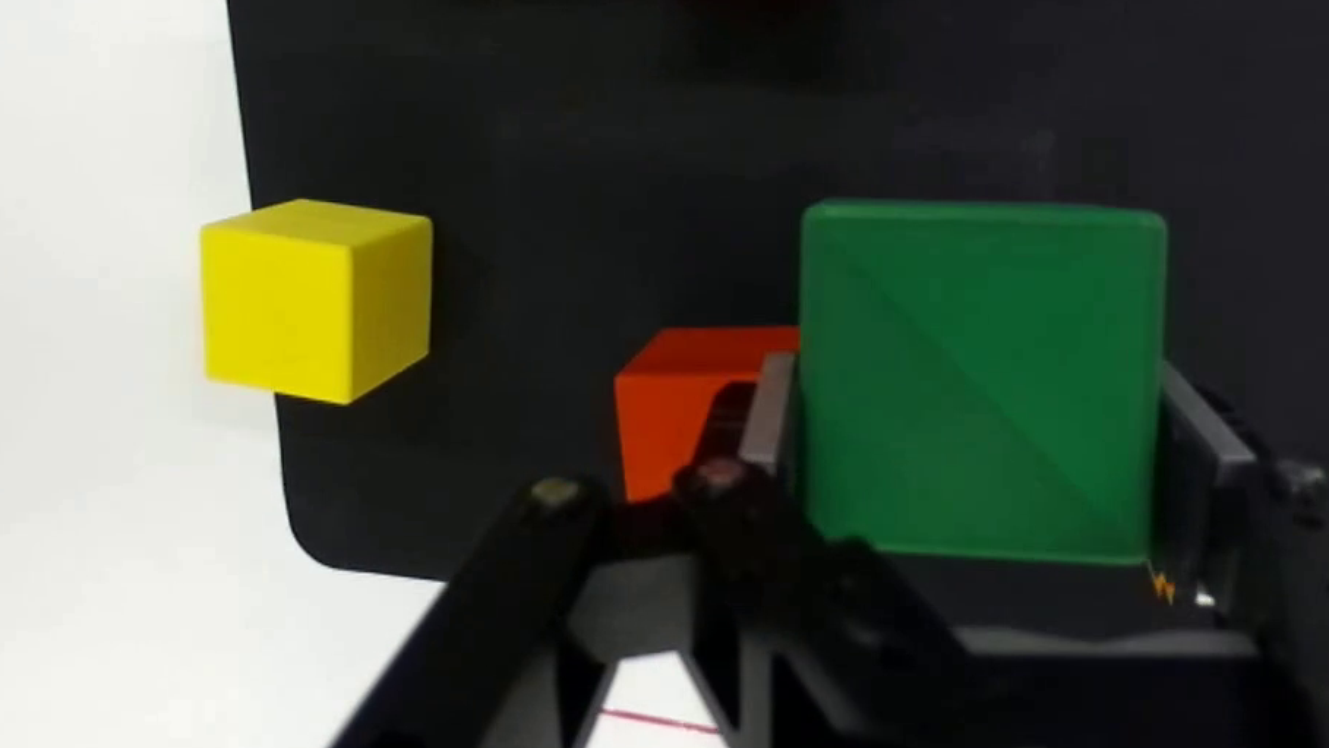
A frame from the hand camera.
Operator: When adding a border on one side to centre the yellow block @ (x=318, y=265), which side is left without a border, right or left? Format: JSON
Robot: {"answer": "right"}
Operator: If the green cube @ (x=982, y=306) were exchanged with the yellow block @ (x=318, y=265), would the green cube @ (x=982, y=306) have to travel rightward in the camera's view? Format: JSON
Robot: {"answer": "no"}
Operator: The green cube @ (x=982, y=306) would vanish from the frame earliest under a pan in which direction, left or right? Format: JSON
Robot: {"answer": "left"}
